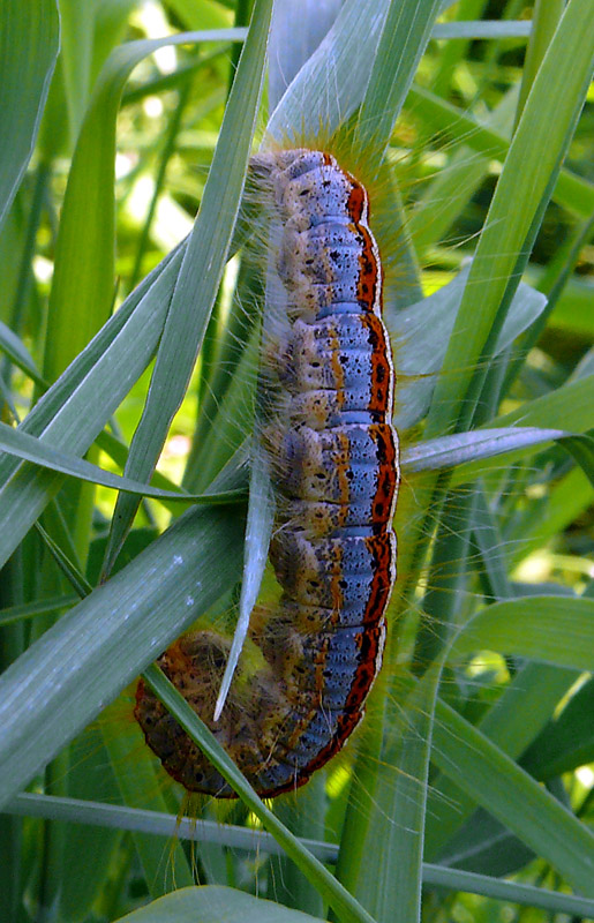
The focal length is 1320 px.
What is the depth value of the green grass blade @ [92, 214]? From the viewpoint of this photo, the green grass blade @ [92, 214] is 9.5 cm away.
What is the depth value of the caterpillar body segment? The caterpillar body segment has a depth from the camera of 9.5 cm.
How wide should I open the fingers to get around the caterpillar body segment? For the caterpillar body segment, the width is 0.8 cm.
